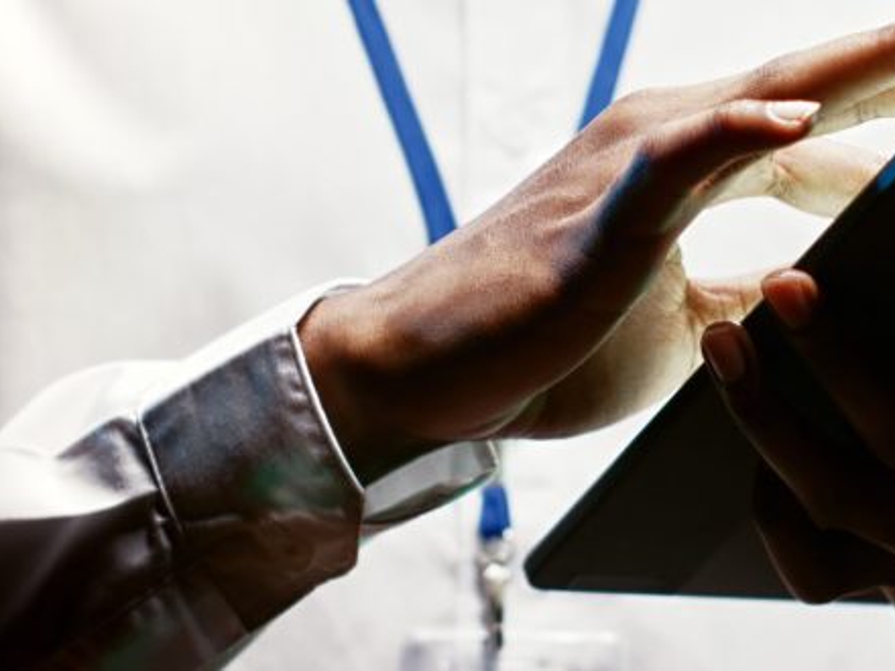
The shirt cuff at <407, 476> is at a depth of 98.9 centimeters.
